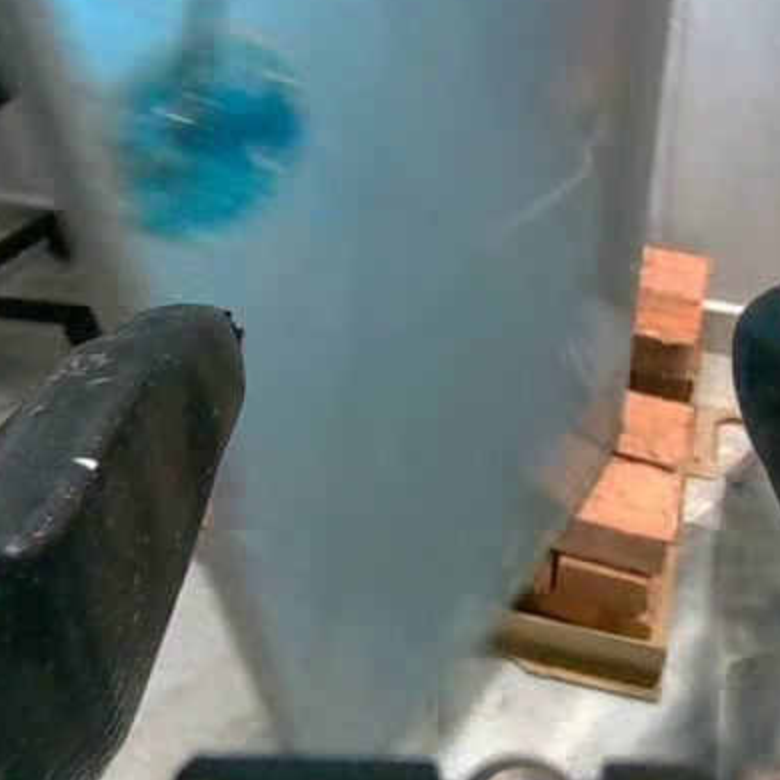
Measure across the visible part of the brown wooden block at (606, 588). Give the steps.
Real size ≈ 9.3 cm
Edge pixels: (556, 575), (647, 599)
Apparent size = √((647 − 556)² + (599 − 575)²) = 94 px
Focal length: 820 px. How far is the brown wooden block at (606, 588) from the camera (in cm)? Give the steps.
Depth = focal length × real size / apparent size = 820 × 9.3 / 94 = 81.1 cm
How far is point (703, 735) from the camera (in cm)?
80.6
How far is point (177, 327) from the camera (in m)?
0.087
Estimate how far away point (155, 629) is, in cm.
7.7
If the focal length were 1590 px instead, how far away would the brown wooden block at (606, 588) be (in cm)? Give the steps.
Depth = focal length × real size / apparent size = 1590 × 9.3 / 94 = 157.3 cm
